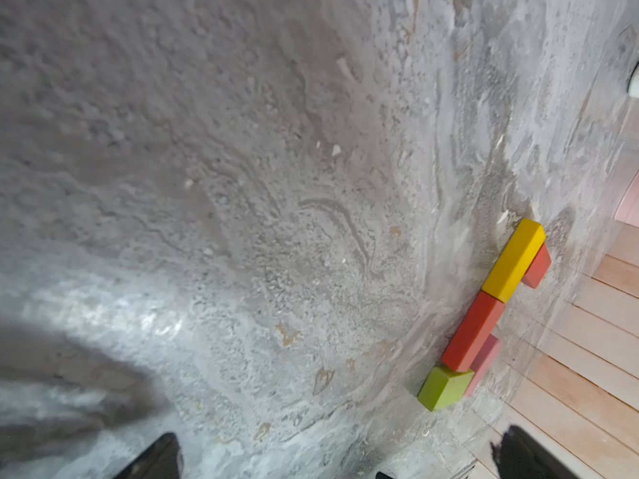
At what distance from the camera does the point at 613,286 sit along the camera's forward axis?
24.88 inches

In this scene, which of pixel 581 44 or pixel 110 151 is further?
pixel 581 44

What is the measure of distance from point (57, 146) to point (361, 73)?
0.076 metres

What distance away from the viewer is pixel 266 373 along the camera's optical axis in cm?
12.6

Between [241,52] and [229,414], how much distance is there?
11.2 cm

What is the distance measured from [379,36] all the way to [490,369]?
0.400 meters

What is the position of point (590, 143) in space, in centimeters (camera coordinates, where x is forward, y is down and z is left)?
(26.4, -7.6, -23.0)

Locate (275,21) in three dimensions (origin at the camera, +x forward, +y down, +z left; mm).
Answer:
(79, -47, 10)

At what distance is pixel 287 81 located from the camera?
0.284 feet

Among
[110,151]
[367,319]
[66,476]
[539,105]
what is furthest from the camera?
[539,105]

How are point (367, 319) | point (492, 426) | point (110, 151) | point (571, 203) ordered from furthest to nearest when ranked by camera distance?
1. point (492, 426)
2. point (571, 203)
3. point (367, 319)
4. point (110, 151)

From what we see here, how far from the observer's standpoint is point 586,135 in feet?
0.813

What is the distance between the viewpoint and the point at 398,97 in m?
0.111

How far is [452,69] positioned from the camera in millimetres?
122

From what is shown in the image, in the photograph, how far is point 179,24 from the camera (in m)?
0.069

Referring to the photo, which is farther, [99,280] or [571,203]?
[571,203]

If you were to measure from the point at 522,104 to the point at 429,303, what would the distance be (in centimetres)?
11.3

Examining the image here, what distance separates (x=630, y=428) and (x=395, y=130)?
0.815 metres

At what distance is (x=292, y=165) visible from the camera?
97 mm

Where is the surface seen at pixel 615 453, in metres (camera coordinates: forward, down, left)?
(0.564, 0.387, -0.573)

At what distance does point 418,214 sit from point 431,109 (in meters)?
0.042

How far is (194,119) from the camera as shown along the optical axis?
7.7 cm

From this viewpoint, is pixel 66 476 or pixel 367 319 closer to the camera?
pixel 66 476
